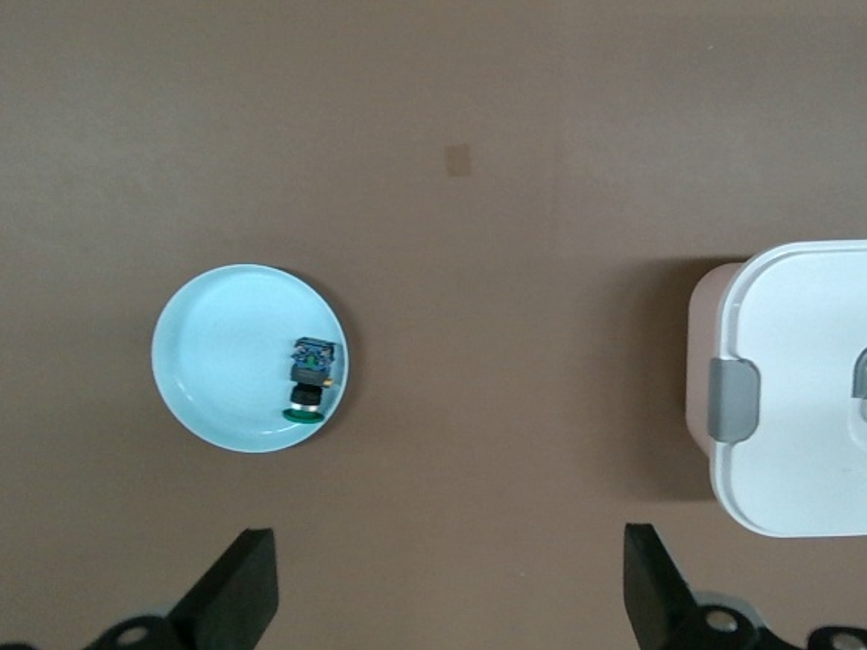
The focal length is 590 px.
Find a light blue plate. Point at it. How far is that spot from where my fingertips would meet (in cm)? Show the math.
Where the fingertips would meet: at (453, 535), depth ≈ 16.4 cm
Light blue plate: at (228, 330), depth ≈ 57.3 cm
Forward = object depth - fingertip depth = 57.3 - 16.4 = 40.9 cm
Right of the fingertips ≈ -24.6 cm
Down from the fingertips ≈ -4.6 cm
Straight-line distance = √(forward² + right² + down²) = √(40.9² + (-24.6)² + (-4.6)²) = 47.9 cm
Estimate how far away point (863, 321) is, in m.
0.439
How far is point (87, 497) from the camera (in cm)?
59.2
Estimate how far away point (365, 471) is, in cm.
60.0
